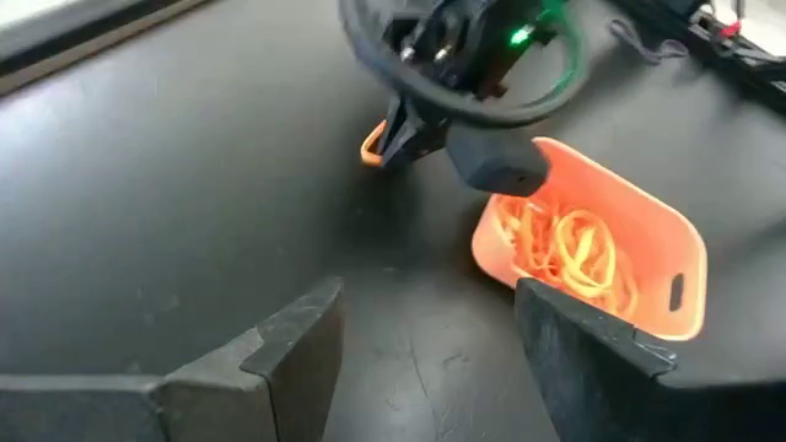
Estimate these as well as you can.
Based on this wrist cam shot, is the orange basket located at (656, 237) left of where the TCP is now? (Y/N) N.
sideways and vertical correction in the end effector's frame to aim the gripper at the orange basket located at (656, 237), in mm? Right: 189 millimetres / down: 57 millimetres.
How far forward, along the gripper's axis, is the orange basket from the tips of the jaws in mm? Approx. 186 millimetres.
